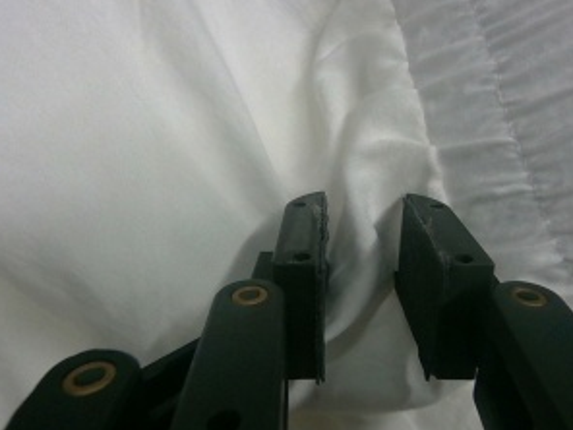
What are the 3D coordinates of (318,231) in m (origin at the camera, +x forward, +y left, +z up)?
(0.090, -0.007, -0.004)

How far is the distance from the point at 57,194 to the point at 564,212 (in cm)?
14.0

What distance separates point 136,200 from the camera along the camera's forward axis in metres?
0.128

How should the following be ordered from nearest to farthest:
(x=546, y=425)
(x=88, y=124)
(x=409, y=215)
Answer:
1. (x=546, y=425)
2. (x=409, y=215)
3. (x=88, y=124)

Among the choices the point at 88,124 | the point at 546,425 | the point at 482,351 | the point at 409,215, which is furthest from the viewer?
the point at 88,124

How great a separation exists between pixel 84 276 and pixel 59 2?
4.14 inches

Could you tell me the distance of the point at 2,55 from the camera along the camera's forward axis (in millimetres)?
144

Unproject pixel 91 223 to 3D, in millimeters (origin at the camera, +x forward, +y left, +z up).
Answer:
(122, 54, -2)

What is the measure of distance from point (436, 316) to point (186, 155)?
93 mm

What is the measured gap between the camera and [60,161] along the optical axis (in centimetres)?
12.8

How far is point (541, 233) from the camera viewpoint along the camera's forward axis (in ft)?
0.361

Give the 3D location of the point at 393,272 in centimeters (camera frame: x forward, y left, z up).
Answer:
(10.9, -2.9, -1.5)

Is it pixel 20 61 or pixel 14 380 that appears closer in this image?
pixel 14 380

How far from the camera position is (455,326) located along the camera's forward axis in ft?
0.248

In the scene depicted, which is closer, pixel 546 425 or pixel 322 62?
pixel 546 425

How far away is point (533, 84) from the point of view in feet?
0.420

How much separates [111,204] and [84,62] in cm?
5.5

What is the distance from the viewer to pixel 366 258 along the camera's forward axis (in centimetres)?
10.7

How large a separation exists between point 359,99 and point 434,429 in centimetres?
10.3

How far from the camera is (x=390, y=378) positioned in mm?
95

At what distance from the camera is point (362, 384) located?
0.096m

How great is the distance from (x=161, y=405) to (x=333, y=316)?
48mm
